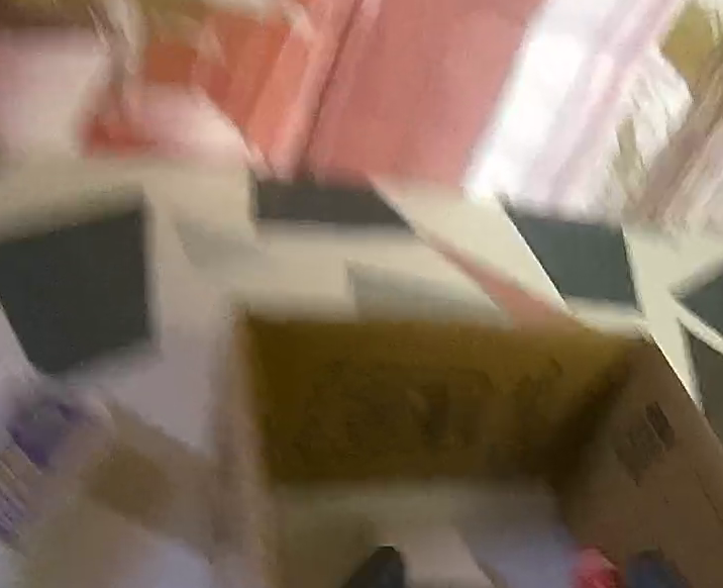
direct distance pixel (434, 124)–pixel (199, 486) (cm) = 29.8
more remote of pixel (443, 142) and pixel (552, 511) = pixel (443, 142)
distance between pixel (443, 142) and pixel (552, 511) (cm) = 28.7
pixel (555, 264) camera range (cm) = 48.2
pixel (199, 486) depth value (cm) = 27.3
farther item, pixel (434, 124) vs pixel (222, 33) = pixel (434, 124)
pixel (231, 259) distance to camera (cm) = 39.3
